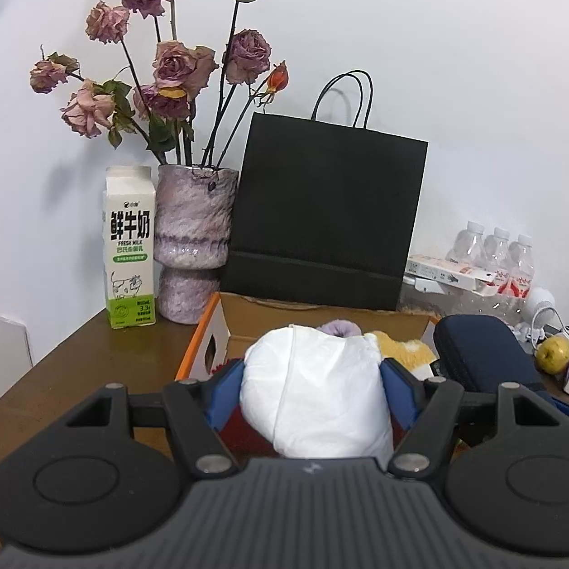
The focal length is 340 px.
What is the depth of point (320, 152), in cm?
44.0
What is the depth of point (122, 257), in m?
0.42
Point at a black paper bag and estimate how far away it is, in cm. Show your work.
Location: (325, 216)
Edge pixels: (309, 303), (339, 125)
Span in pixels = √((339 − 309)² + (303 − 125)²) = 181 px
Physical span ≈ 25.7 cm
Depth = focal length × physical span / span in pixels = 340 × 25.7 / 181 = 48.3 cm
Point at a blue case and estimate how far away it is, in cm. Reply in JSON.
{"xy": [483, 351], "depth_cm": 18.1}
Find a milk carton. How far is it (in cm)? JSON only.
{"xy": [130, 247], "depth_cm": 42.0}
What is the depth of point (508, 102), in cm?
51.2
